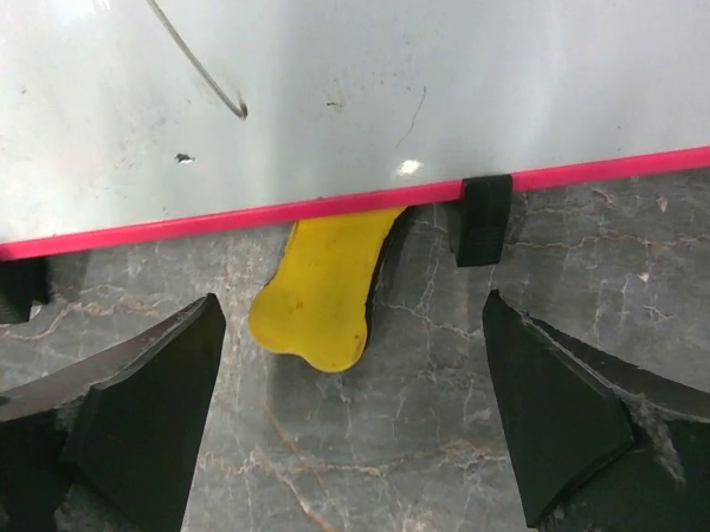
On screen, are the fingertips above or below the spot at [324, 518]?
Above.
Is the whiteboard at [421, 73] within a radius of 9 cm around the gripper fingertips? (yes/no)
Yes.
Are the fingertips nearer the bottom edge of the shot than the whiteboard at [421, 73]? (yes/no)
Yes.
